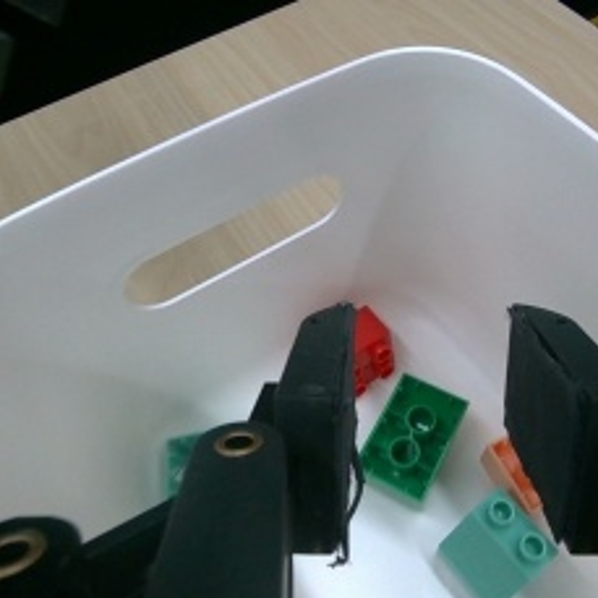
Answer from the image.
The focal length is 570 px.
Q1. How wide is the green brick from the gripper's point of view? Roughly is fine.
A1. 0.03 meters

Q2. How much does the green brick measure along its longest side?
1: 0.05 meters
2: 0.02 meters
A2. 1

